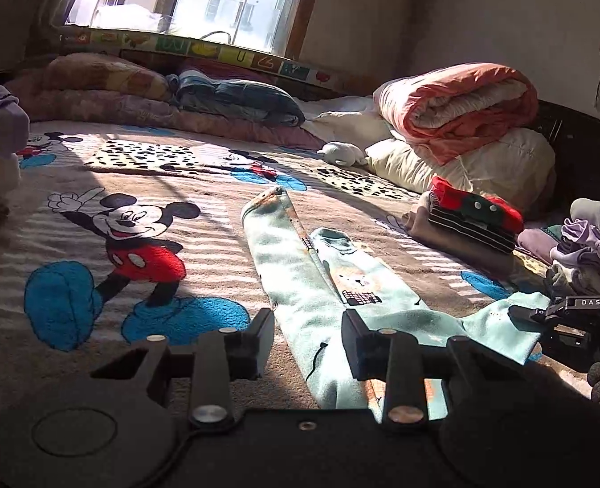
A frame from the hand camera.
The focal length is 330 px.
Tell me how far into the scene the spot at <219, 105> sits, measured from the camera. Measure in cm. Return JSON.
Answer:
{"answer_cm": 120.3}
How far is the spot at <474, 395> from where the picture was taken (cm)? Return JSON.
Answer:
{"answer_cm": 6.3}
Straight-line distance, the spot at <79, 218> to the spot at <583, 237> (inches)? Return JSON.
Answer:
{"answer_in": 33.2}
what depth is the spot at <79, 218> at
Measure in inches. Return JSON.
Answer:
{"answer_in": 14.5}
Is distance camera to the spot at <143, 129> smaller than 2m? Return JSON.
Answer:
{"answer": true}
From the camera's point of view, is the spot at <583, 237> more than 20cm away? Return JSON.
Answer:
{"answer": true}
